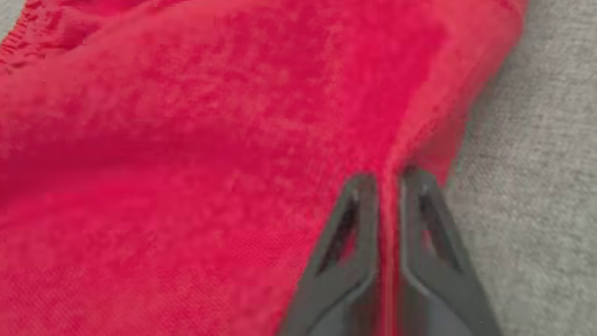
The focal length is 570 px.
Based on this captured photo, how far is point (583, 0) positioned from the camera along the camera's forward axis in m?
0.130

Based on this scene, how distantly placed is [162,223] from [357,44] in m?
0.049

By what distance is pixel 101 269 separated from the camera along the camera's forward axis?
109 mm

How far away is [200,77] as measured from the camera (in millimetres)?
112

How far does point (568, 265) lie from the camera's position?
0.307ft

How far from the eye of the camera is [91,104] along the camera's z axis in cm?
11.4

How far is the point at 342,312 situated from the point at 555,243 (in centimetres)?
4.6

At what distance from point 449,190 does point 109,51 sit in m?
0.072

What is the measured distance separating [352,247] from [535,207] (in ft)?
0.130

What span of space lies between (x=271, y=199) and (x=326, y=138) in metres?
0.015

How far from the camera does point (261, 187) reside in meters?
0.109

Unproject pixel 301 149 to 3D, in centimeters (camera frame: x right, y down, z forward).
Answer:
(0.1, -0.4, 10.8)

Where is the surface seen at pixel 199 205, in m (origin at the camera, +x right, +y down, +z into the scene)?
(-0.018, 0.007, 0.110)

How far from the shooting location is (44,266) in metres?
0.113

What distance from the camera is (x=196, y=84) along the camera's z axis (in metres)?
0.112

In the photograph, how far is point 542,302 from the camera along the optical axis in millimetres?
92

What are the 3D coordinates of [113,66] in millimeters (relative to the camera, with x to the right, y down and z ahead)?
(-35, -19, 114)
